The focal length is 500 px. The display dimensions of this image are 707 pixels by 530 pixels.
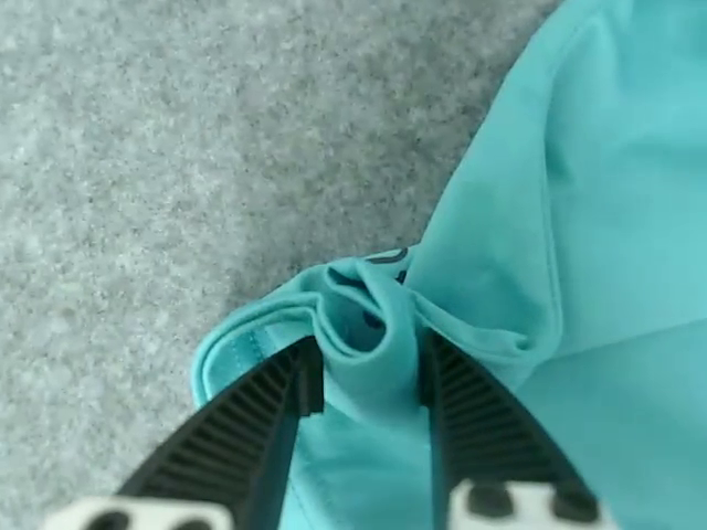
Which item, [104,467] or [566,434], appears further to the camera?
[104,467]

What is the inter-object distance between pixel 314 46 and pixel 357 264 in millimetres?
63

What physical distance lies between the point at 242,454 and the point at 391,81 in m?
0.101

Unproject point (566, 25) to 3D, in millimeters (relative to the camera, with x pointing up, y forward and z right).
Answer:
(59, 123, 53)

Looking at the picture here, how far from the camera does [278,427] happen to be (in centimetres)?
9.8

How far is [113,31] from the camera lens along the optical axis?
146 mm

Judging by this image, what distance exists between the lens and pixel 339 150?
0.461ft

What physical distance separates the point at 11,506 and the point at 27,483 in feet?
0.038

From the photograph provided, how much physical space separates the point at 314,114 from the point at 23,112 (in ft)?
0.295

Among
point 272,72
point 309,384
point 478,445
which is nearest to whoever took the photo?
point 478,445

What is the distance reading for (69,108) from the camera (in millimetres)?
150

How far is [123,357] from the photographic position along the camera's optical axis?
0.156 m

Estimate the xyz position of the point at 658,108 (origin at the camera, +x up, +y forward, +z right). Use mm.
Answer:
(38, 122, 75)

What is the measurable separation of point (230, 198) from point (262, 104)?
2.8cm

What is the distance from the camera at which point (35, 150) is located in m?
0.153

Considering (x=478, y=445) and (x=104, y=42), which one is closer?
(x=478, y=445)

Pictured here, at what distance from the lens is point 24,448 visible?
0.163m

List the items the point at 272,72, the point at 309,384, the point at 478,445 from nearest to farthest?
the point at 478,445 < the point at 309,384 < the point at 272,72

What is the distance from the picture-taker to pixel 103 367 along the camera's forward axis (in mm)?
157

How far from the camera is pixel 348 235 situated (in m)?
0.143

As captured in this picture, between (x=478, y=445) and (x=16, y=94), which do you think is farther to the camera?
(x=16, y=94)

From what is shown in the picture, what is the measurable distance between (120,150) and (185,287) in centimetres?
4.5

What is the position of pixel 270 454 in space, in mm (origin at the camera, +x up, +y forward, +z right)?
(-34, 92, -15)
